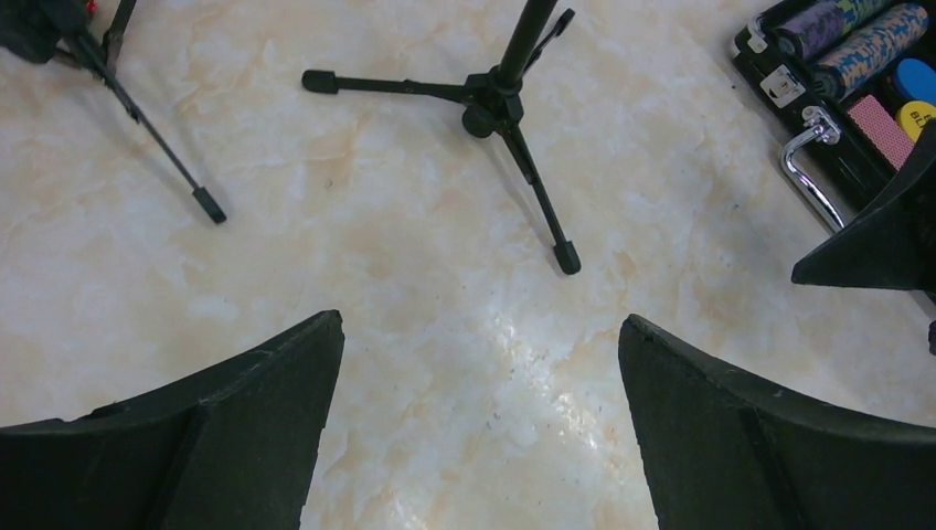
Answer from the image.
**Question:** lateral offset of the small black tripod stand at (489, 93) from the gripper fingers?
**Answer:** right: 8 mm

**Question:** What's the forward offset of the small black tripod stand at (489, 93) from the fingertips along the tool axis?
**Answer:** 191 mm

